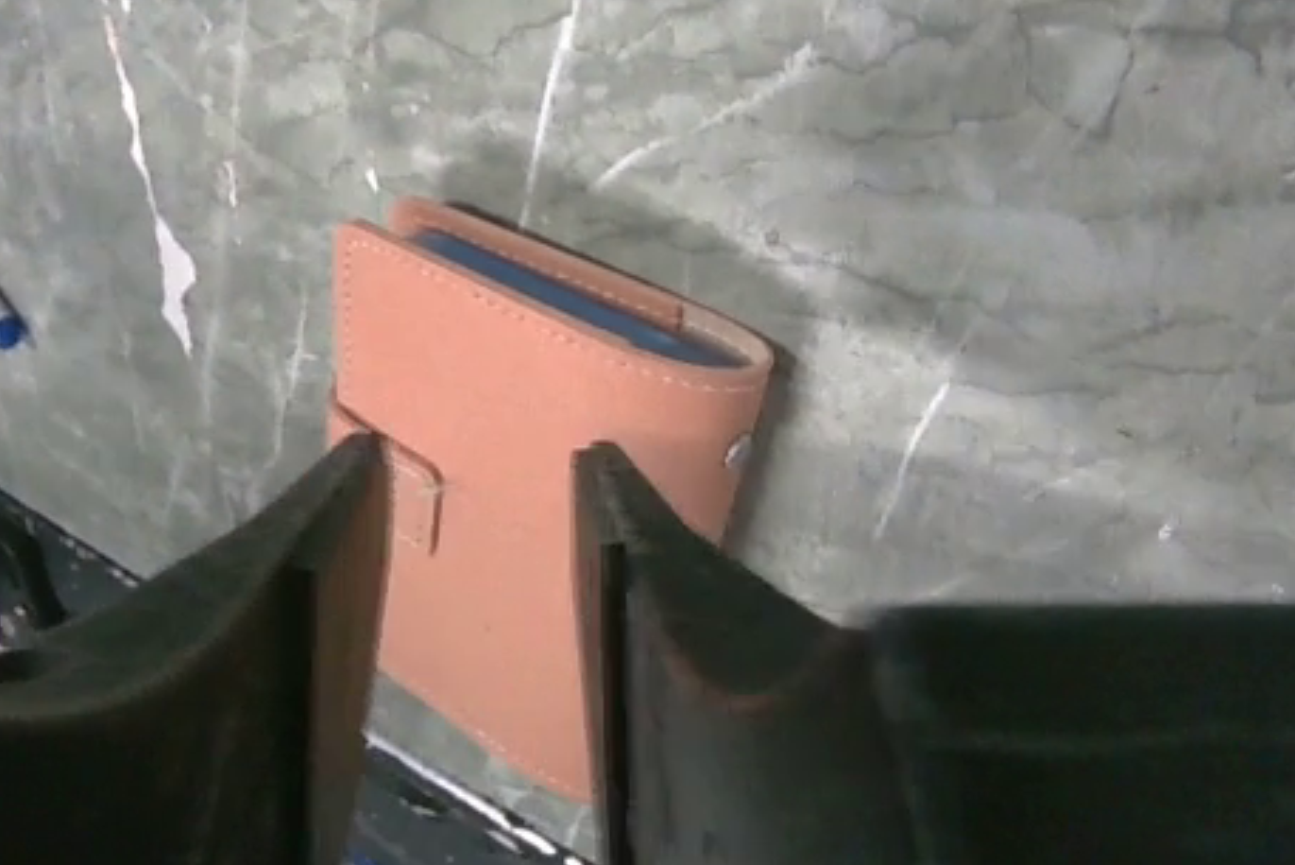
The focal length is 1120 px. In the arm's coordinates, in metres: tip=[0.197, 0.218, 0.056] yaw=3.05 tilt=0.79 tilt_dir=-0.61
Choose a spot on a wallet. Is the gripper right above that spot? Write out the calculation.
Wallet: at (497, 353)
Going straight down, the gripper lands at: (610, 377)
Error right in the image ≈ -0.020 m
Error up in the image ≈ -0.003 m
Image right, in the arm's axes = (cos(yaw), sin(yaw)) = (cos(3.05), sin(3.05)) = (-0.996, 0.091)
Image up, in the arm's axes = (-sin(yaw), cos(yaw)) = (-0.091, -0.996)
Move = error right × image right + error up × image up = -0.020 × (-0.996, 0.091) + (-0.003) × (-0.091, -0.996) = (0.020, 0.001) m
Target = tip + move = (0.197, 0.218) + (0.020, 0.001) = (0.217, 0.219) m
Length of the move = √(0.020² + 0.001²) = 0.02002 m
Lined up (within 0.02 m)? 0.02002 ≥ 0.02, so no
